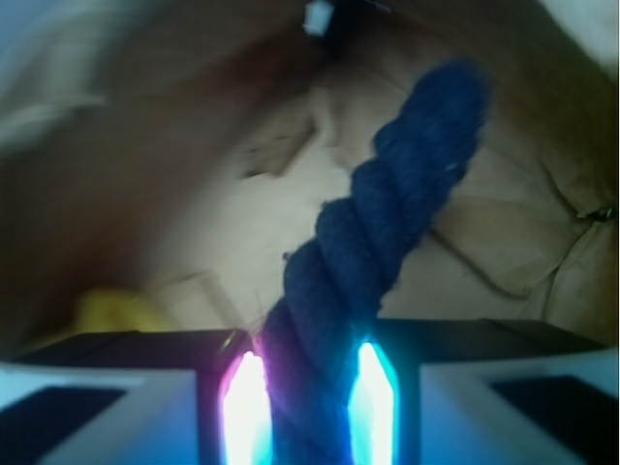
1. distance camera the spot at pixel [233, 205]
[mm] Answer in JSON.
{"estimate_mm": 162}
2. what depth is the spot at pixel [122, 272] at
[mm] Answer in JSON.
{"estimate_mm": 163}
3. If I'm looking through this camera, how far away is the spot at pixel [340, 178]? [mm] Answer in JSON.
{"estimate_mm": 157}
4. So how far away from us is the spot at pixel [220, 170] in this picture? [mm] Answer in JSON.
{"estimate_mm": 164}
